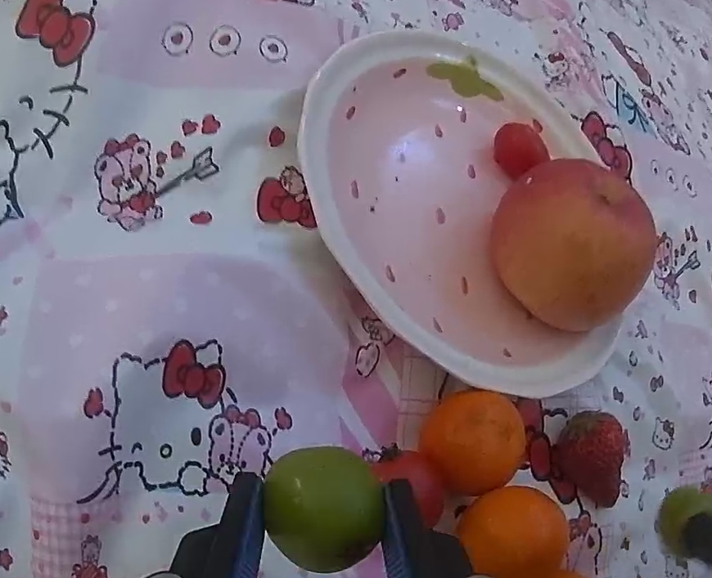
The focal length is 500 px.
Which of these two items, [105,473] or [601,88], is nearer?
[105,473]

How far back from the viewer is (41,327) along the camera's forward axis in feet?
0.456

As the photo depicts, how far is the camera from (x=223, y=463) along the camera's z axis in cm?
16.1

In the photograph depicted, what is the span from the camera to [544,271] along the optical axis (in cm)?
20.6

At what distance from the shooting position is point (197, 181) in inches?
7.75

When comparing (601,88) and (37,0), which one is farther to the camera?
(601,88)

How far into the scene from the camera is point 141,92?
0.194 metres

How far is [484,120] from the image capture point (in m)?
0.282

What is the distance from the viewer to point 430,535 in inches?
3.53

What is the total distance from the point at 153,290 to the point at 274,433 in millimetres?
66

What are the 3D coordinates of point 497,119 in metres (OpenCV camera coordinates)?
(0.084, -0.103, 0.283)

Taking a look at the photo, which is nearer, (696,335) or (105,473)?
(105,473)

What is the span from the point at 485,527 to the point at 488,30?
29.6 centimetres

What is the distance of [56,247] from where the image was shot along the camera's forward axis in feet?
0.530

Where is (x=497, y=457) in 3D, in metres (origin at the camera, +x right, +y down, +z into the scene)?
(0.054, 0.061, 0.176)

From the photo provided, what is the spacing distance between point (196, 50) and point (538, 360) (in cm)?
21.3

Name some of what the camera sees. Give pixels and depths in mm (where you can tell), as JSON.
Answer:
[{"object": "pink strawberry-pattern plate", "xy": [399, 233], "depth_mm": 234}, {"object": "red apple", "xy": [573, 241], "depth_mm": 196}, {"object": "cherry tomato", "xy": [520, 150], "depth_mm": 263}, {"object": "small tomato", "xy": [416, 482]}, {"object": "strawberry", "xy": [592, 458], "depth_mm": 202}, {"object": "green fruit", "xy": [323, 508], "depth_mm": 102}]

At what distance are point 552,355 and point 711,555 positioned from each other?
12.1 cm
